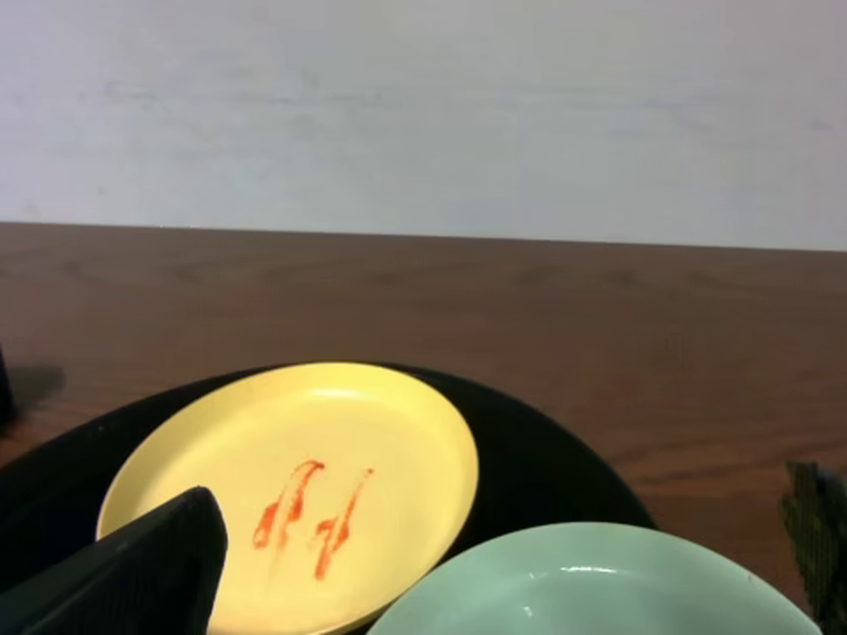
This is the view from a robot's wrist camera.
Prompt: Measure the gap from the fingertips to the yellow plate seen at (292, 485). Measure in m.
Response: The yellow plate seen at (292, 485) is located 0.244 m from the end effector's fingertips.

Prompt: left/right + up/down from the gripper axis to the mint plate seen at (592, 591)
Measure in m.
Response: To face the mint plate seen at (592, 591) head-on, the hand should translate 0.044 m to the right and 0.142 m down.

Prompt: Work out how far the mint plate seen at (592, 591) is from the camera's viewpoint. Measure in m.
Response: The distance from the camera to the mint plate seen at (592, 591) is 0.249 m.

